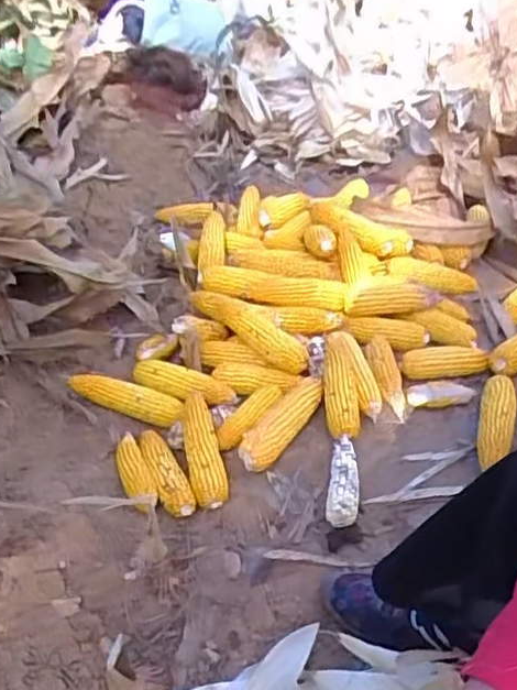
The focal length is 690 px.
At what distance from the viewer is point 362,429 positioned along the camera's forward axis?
42.72 inches

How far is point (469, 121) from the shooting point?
2.085 metres

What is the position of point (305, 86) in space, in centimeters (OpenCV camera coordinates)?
(13.3, -68.2, 206.9)

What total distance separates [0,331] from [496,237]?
0.990m

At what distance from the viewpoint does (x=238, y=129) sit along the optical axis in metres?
1.996

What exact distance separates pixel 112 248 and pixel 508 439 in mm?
993

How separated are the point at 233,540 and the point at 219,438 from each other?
0.624 feet

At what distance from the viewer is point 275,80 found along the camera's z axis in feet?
6.905

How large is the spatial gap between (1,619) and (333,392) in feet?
1.913

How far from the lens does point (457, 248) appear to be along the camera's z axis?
1.458m

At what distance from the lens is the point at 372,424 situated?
1.092 m

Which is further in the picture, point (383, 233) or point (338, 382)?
point (383, 233)

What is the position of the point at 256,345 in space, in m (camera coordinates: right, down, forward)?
(-0.002, 0.006, 1.180)

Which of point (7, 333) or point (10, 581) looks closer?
point (10, 581)

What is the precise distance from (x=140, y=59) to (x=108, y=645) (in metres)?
2.001

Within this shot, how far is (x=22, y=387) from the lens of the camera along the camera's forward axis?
1.137 m

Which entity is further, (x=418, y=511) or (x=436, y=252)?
(x=436, y=252)

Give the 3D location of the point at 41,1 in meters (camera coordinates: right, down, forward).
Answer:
(-0.717, -1.105, 2.622)

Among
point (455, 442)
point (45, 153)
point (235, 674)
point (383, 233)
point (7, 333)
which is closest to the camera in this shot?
point (235, 674)

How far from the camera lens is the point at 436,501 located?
97.3 cm

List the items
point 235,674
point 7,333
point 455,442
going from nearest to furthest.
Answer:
1. point 235,674
2. point 455,442
3. point 7,333

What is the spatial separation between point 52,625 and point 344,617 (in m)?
0.363

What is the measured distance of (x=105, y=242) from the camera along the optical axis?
1.641 m
